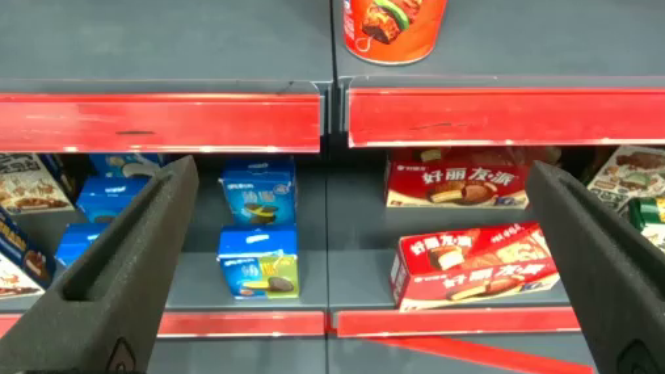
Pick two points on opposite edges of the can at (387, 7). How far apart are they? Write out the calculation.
True size ≈ 6.2 cm
Edges: (344, 7), (443, 7)
Size in the image = 443 - 344 = 99 px
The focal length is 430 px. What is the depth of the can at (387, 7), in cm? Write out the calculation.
Distance = focal length · true size / size in the image = 430 · 6.2 / 99 = 26.9 cm
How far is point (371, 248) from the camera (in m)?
0.647
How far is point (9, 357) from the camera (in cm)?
6.5
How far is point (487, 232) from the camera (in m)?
0.553
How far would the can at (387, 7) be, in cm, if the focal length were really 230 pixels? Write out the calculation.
Distance = focal length · true size / size in the image = 230 · 6.2 / 99 = 14.4 cm
